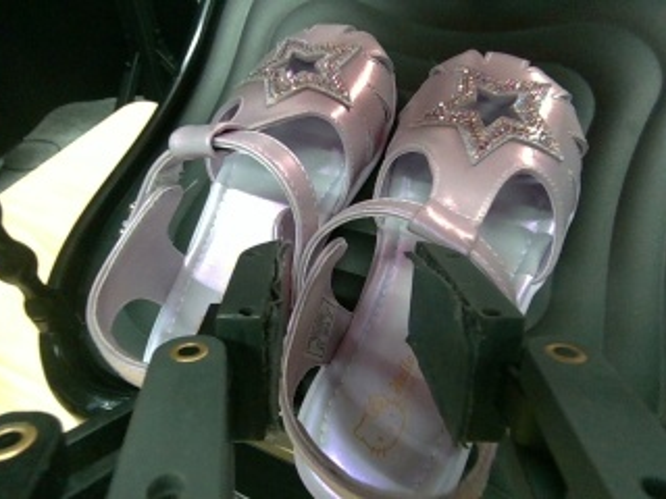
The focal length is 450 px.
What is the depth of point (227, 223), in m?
0.189
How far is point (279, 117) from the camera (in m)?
0.178
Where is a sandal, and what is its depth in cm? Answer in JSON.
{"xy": [286, 129], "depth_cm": 18.8}
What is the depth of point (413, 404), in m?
0.144
